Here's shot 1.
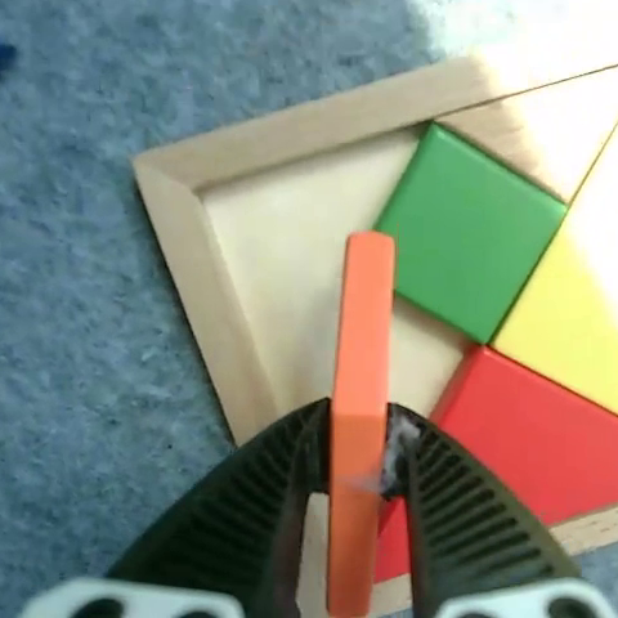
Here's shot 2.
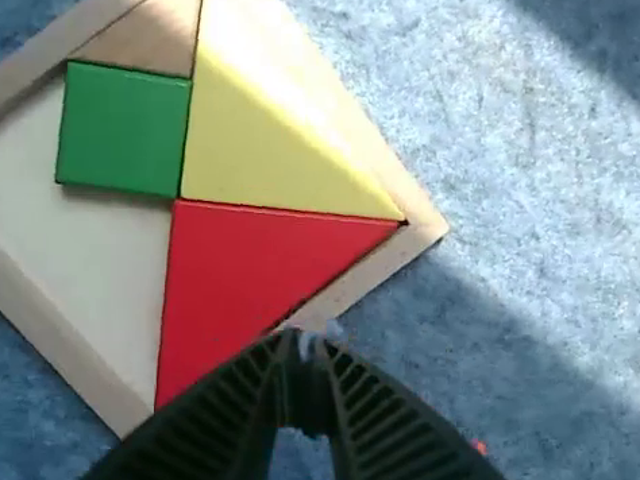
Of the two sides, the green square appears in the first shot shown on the right.
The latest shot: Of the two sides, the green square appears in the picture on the left.
